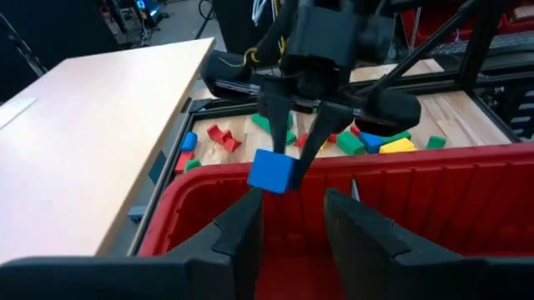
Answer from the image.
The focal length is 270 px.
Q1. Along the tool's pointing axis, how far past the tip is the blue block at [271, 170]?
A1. 105mm

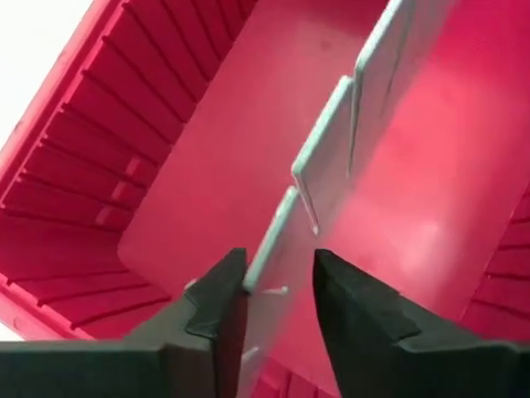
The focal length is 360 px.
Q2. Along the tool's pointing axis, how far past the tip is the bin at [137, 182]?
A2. 311mm

